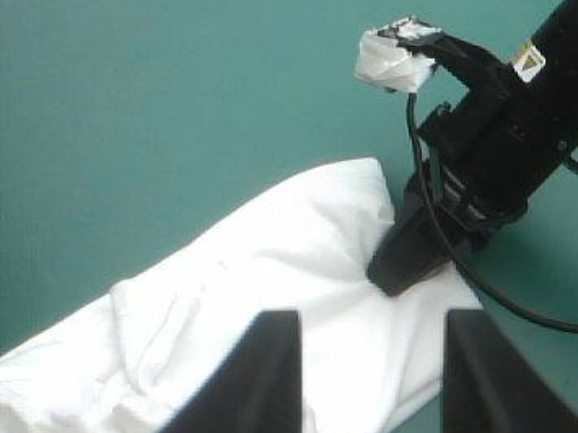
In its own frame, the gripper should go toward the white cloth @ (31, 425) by 17 cm left and 20 cm down.
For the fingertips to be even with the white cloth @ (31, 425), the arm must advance 23 cm.
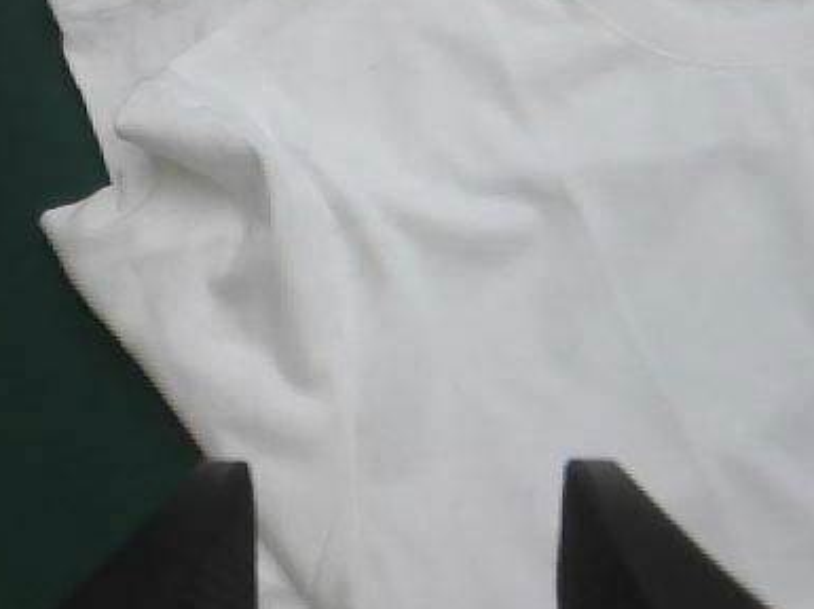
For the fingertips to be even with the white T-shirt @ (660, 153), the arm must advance 27 cm.
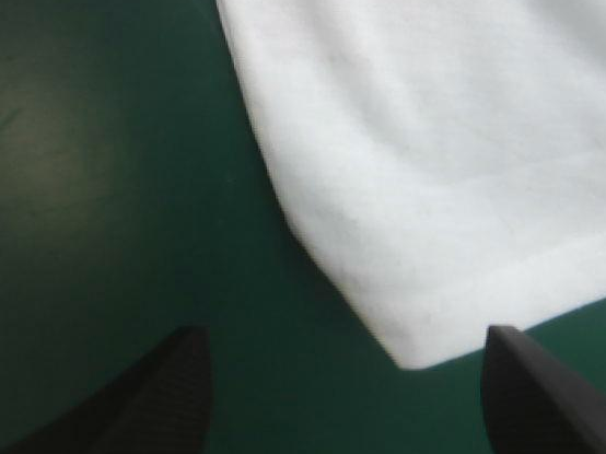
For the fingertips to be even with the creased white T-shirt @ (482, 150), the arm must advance 5 cm.
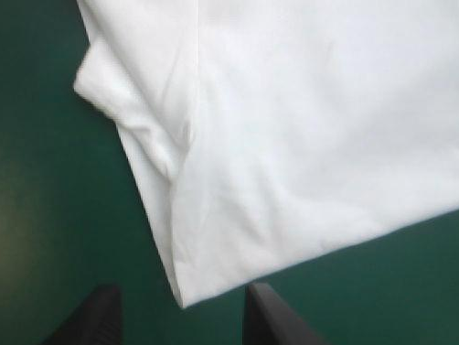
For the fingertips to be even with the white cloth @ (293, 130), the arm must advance 10 cm.
